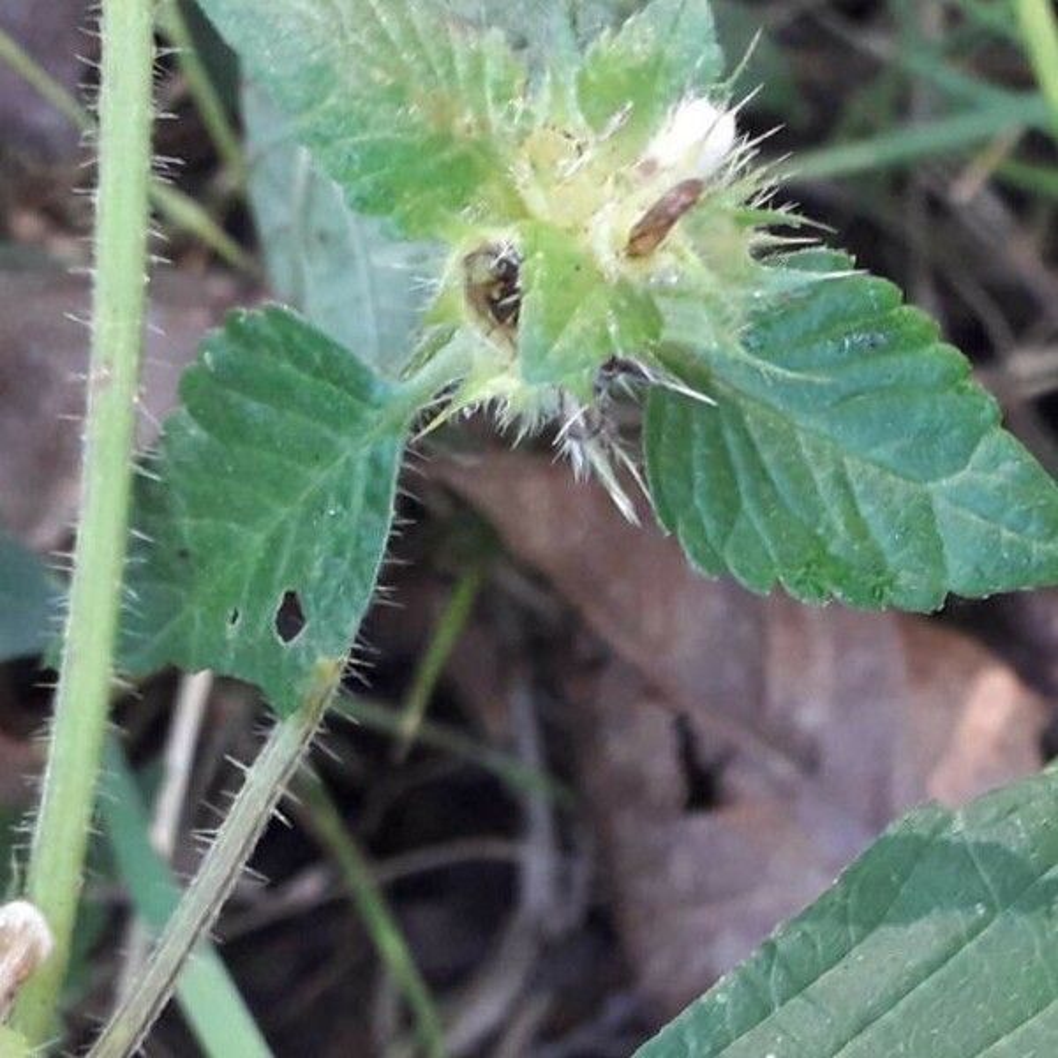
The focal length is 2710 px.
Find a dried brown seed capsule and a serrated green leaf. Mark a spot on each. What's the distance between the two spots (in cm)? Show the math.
Dried brown seed capsule: pixel (494, 284), depth ≈ 18.8 cm
Serrated green leaf: pixel (263, 510), depth ≈ 21.1 cm
Difference across the image ≈ 2.4 cm
Depth difference = 21.1 − 18.8 = 2.3 cm
Distance = √(difference across the image² + depth difference²) = √(2.4² + 2.3²) = 3.3 cm
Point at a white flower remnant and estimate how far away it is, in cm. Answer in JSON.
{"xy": [693, 140], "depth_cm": 18.1}
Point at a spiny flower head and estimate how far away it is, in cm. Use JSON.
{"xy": [603, 270], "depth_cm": 18.2}
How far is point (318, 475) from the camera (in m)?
0.209
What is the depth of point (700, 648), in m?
0.295
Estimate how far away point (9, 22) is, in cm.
27.3
